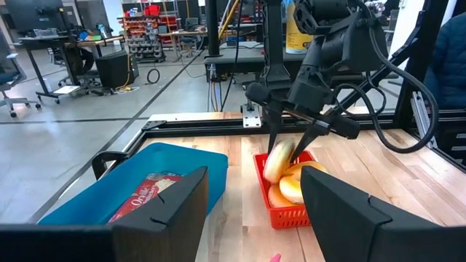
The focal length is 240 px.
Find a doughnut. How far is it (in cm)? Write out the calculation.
Position in the image: (277, 164)
Opposite edges: (268, 180), (289, 139)
Size in the image = √((289 − 268)² + (180 − 139)²) = 46 px
Real size ≈ 8.4 cm
Distance from the camera = focal length × real size ÷ size in the image = 240 × 8.4 ÷ 46 = 43.8 cm
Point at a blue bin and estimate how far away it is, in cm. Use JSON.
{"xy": [89, 209], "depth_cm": 38.3}
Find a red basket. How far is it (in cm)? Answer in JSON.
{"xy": [290, 217], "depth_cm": 35.6}
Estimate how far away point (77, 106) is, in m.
3.414
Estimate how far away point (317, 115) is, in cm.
36.4
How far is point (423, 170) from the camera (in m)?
0.488
